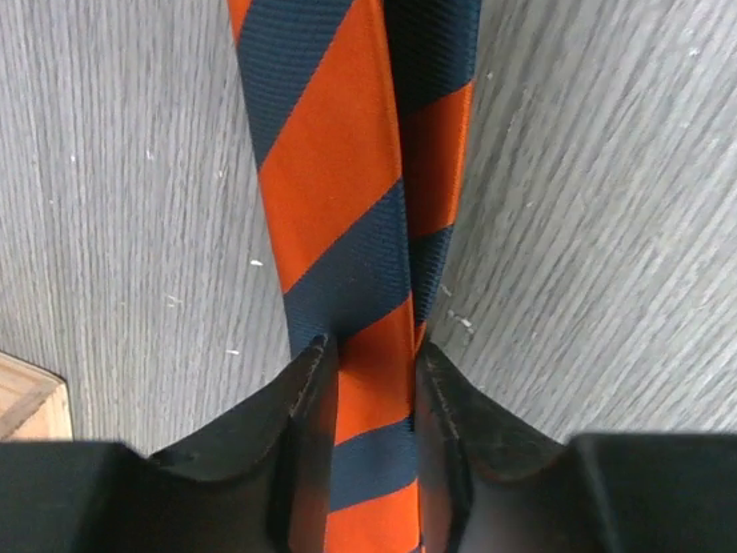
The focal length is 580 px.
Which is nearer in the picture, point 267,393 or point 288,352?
point 267,393

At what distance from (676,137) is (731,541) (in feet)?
0.308

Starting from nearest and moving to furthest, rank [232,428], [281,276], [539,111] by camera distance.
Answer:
[232,428] → [539,111] → [281,276]

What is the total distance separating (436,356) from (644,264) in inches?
1.91

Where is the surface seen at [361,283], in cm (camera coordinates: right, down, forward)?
(-0.1, 0.1, 12.5)

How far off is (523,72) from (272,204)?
0.058 m

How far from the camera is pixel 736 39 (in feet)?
0.312

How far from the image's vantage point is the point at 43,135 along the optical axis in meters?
0.147

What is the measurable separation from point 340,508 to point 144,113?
0.402ft

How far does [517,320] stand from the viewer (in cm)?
13.7

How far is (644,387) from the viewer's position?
13.7 cm

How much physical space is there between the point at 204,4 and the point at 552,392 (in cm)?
12.0

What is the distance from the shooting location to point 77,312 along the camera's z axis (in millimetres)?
181

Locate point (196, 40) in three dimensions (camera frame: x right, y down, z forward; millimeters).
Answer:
(-36, -50, 123)

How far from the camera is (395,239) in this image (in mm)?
114

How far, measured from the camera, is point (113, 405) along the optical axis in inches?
7.98

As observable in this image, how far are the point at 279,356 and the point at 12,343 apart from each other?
102 millimetres

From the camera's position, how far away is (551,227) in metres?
0.122

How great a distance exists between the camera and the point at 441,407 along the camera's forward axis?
3.78 inches

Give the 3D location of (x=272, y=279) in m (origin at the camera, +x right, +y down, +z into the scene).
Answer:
(-0.025, 0.001, 0.151)

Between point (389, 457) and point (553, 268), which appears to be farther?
point (389, 457)

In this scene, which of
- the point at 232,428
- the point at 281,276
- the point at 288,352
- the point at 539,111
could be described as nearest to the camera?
the point at 232,428

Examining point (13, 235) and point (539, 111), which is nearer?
point (539, 111)
